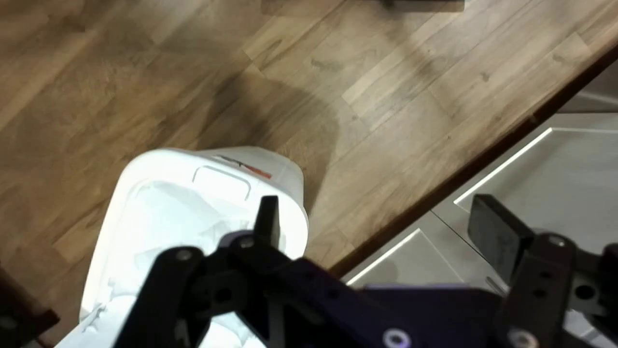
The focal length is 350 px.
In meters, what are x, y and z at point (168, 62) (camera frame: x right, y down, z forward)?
(-0.434, -0.343, 1.080)

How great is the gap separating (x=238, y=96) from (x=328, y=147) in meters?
0.316

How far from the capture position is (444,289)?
0.098 metres

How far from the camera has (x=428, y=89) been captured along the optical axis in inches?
41.82

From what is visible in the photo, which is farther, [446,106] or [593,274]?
[446,106]

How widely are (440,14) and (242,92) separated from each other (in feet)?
2.043

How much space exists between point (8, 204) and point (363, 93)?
121.3 centimetres

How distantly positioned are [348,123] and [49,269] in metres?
1.120

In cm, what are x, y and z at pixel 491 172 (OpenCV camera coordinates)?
(46.2, -0.6, 90.5)

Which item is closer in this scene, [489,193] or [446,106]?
[489,193]

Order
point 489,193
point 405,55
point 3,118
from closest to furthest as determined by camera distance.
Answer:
point 489,193 < point 405,55 < point 3,118

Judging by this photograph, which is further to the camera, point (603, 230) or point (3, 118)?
point (3, 118)

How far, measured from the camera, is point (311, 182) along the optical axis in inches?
44.25

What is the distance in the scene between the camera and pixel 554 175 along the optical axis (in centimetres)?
71.2

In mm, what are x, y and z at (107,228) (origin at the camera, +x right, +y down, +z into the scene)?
(-318, 84, 557)

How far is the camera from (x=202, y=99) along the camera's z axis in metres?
1.094

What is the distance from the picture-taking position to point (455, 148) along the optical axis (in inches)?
42.82

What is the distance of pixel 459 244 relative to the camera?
74.9 cm

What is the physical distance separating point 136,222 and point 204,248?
112mm

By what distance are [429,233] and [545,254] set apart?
2.680 ft

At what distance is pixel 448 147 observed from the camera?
3.568 ft

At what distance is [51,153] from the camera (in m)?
1.140

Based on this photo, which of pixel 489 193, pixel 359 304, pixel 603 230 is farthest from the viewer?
pixel 489 193
